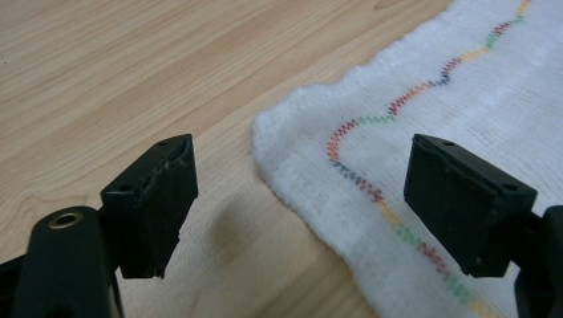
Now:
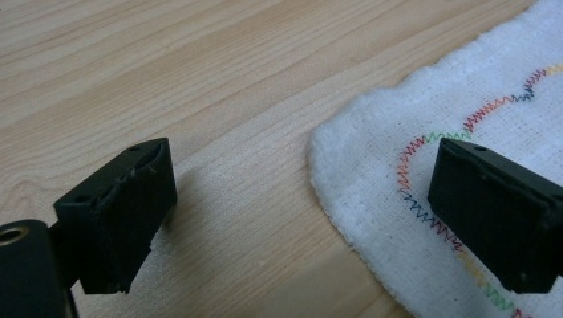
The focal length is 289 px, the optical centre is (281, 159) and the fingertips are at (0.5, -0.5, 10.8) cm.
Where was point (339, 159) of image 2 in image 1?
[274, 139]
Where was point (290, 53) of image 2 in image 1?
[241, 70]
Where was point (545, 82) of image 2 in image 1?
[459, 68]
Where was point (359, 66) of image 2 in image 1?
[299, 75]
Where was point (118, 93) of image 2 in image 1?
[102, 118]
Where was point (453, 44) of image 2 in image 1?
[380, 46]
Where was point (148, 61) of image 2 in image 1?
[125, 90]
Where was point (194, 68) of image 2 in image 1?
[163, 91]
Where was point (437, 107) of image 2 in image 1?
[364, 97]
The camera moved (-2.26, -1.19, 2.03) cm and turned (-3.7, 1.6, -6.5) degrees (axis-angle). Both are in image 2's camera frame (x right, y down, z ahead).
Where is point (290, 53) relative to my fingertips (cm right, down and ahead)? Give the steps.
Same point in image 1: (241, 70)
Lens distortion: small
With the camera's turn undone = (241, 70) rotated by (3.7, -1.6, 6.5) degrees = (243, 44)
Disparity in x = 243 - 290 = -47 px
Pixels from centre = 243 - 281 = -38 px
Depth = (focal length * move right - pixels from centre * move ahead) / disparity = (289 * (-2.26) - (-38) * 2.03) / (-47) = (-653.14 - (-77.14)) / (-47) = -576 / (-47) = 12.3 cm
Right of the camera = (x - centre x) * depth / focal length = (290 - 281) * 12.3 / 289 = 0.4 cm
Down from the camera = (y - centre y) * depth / focal length = (53 - 159) * 12.3 / 289 = -4.5 cm
Offset = (right, down, depth) - fingertips = (0.4, -4.5, 12.3) - (0.5, -0.5, 10.8) = (-0.1, -4.0, 1.5) cm
Would the fingertips close on that exact spot? no
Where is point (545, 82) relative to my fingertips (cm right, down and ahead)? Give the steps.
Same point in image 1: (459, 68)
Lens distortion: small
With the camera's turn undone = (459, 68) rotated by (3.7, -1.6, 6.5) degrees = (462, 69)
Disparity in x = 462 - 545 = -83 px
Pixels from centre = 462 - 281 = 181 px
Depth = (focal length * move right - pixels from centre * move ahead) / disparity = (289 * (-2.26) - 181 * 2.03) / (-83) = (-653.14 - 367.43) / (-83) = -1020.57 / (-83) = 12.3 cm
Right of the camera = (x - centre x) * depth / focal length = (545 - 281) * 12.3 / 289 = 11.2 cm
Down from the camera = (y - centre y) * depth / focal length = (82 - 159) * 12.3 / 289 = -3.3 cm
Offset = (right, down, depth) - fingertips = (11.2, -3.3, 12.3) - (0.5, -0.5, 10.8) = (10.7, -2.8, 1.5) cm
Would the fingertips close on that exact spot? no
